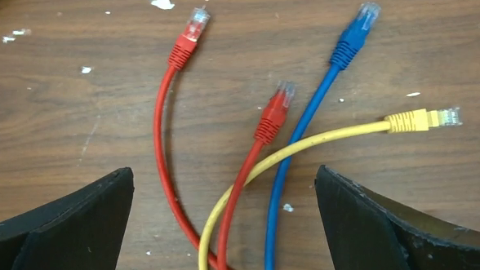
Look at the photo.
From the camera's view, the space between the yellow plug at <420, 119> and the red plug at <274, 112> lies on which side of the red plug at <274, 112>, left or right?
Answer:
Right
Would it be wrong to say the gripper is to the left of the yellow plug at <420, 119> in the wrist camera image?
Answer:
No
